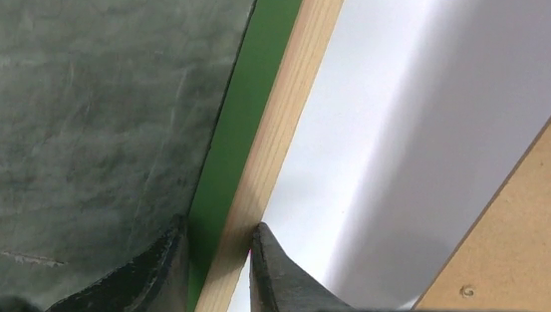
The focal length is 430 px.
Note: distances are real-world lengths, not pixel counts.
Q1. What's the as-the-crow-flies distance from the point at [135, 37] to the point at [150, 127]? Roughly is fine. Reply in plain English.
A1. Going straight from the point at [135, 37] to the point at [150, 127] covers 27 millimetres.

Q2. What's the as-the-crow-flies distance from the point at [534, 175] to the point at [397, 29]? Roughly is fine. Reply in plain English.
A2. Going straight from the point at [534, 175] to the point at [397, 29] covers 77 millimetres.

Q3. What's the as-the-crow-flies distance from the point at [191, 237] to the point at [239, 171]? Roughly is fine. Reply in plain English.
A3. Going straight from the point at [191, 237] to the point at [239, 171] covers 32 millimetres.

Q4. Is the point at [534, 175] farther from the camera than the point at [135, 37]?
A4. Yes.

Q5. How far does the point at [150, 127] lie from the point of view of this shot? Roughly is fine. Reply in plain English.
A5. The depth of the point at [150, 127] is 127 millimetres.

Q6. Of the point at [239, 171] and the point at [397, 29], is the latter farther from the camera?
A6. Yes.

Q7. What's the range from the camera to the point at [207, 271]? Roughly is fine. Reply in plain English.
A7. Measured from the camera, the point at [207, 271] is 139 millimetres away.

